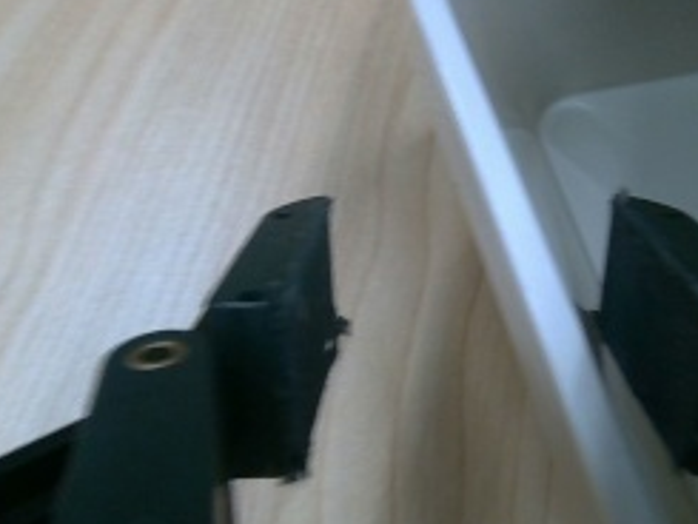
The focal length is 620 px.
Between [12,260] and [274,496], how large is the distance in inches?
3.49

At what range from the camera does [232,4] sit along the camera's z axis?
197mm

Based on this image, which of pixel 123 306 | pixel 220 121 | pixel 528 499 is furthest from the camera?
pixel 220 121

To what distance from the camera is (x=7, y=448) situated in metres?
0.145

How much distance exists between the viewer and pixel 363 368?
0.148 m

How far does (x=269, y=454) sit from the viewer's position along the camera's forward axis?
84 millimetres

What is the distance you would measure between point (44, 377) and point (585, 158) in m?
0.151

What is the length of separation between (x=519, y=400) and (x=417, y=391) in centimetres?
2.5

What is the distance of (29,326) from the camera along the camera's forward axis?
0.514 ft

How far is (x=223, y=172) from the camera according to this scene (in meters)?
0.172

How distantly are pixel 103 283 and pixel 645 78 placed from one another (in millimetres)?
164

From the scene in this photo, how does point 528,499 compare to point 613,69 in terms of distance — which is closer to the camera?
point 528,499

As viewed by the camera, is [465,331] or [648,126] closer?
[465,331]

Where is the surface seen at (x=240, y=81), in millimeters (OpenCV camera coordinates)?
(-31, -53, 184)

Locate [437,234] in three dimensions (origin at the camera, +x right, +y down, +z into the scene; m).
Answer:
(0.024, -0.007, 0.162)

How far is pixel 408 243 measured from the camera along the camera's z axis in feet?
0.528

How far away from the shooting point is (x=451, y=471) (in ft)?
0.453

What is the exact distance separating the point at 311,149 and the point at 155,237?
0.047 m

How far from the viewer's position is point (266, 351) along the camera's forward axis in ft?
0.258

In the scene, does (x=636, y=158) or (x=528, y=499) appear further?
(x=636, y=158)

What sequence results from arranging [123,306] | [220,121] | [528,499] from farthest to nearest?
[220,121] > [123,306] > [528,499]

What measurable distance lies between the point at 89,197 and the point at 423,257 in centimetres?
8.9

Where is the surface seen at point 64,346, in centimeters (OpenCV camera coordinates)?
(-6.6, 2.0, 15.4)
